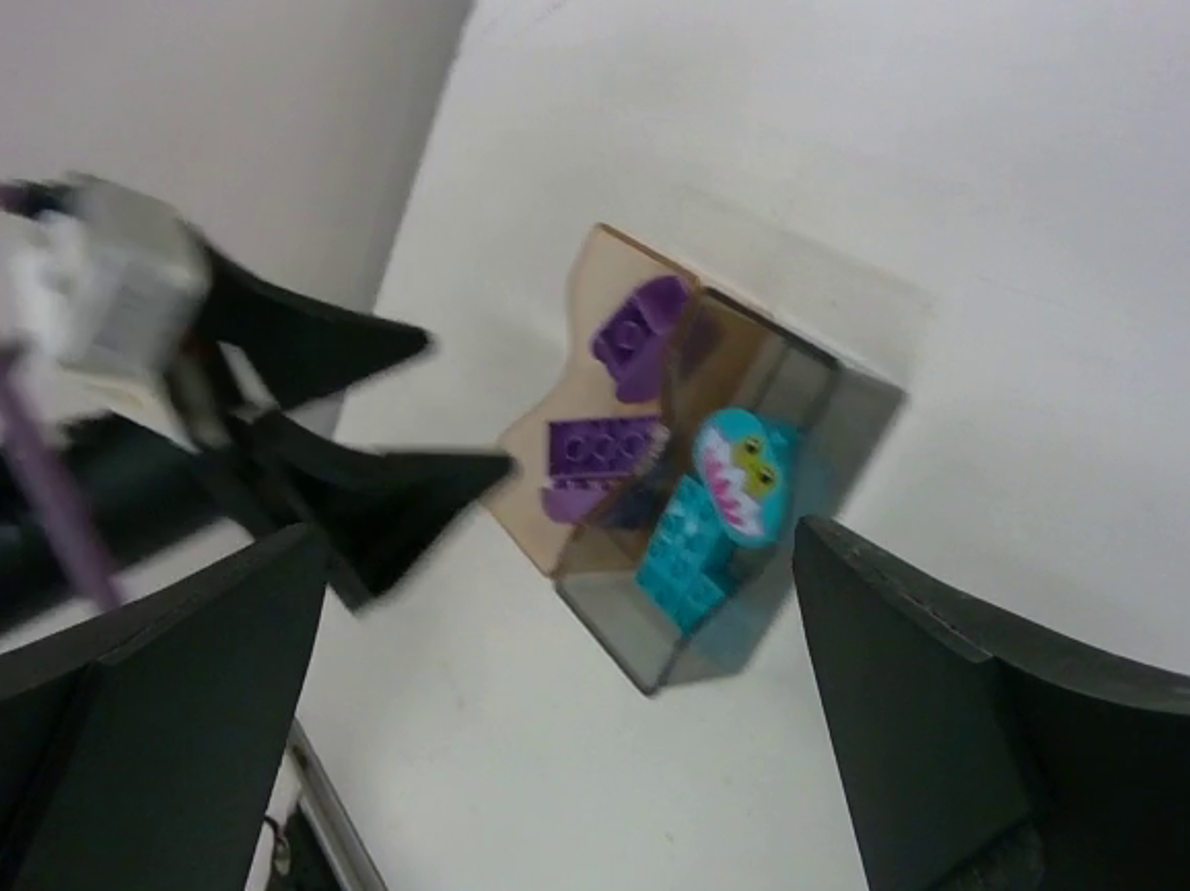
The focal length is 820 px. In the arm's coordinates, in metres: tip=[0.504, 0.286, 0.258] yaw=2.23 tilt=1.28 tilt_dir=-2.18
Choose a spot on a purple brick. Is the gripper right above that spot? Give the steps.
Purple brick: at (585, 447)
Going straight down, the gripper lands at: (998, 595)
Error right in the image ~ -0.184 m
Error up in the image ~ 0.087 m
Image right, in the arm's axes = (cos(yaw), sin(yaw)) = (cos(2.23), sin(2.23)) = (-0.612, 0.790)
Image up, in the arm's axes = (-sin(yaw), cos(yaw)) = (-0.790, -0.612)
Move = error right * image right + error up * image up = -0.184 * (-0.612, 0.790) + 0.087 * (-0.790, -0.612) = (0.044, -0.199) m
Goal = tip + move = (0.504, 0.286) + (0.044, -0.199) = (0.548, 0.087) m
Length of the move = sqrt(0.044**2 + (-0.199)**2) = 0.204 m
Lined up (within 0.02 m)? 0.204 >= 0.02, so no
